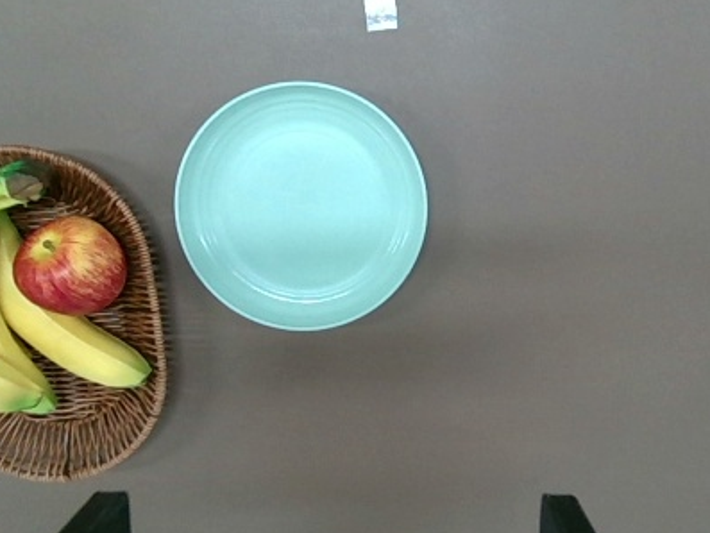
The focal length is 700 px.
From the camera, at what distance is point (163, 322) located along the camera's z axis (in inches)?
23.43

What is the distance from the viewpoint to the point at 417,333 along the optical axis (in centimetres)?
59.2

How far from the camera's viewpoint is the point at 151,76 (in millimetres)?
550

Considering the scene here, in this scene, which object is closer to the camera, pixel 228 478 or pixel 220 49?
pixel 220 49

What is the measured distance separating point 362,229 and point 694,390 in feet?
1.064

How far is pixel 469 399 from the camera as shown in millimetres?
604

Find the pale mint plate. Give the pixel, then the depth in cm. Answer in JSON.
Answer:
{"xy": [301, 206], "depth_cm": 56.6}

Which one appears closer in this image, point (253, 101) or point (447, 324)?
point (253, 101)

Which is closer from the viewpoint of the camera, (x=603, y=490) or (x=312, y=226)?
(x=312, y=226)

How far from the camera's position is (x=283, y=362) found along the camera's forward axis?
601mm

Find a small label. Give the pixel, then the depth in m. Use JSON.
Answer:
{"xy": [380, 9], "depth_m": 0.533}

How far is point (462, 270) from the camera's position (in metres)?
0.578

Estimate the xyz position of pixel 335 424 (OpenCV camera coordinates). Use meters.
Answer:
(-0.017, 0.138, 0.613)

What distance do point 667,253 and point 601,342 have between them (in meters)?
0.094

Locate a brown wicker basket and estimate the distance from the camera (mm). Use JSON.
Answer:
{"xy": [74, 437], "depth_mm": 607}

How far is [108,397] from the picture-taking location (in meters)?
0.604

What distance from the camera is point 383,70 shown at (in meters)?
0.543

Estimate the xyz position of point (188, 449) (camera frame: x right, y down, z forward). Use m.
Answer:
(-0.146, 0.162, 0.622)

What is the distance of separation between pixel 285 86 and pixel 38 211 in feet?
0.742

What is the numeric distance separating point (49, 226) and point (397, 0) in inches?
12.47
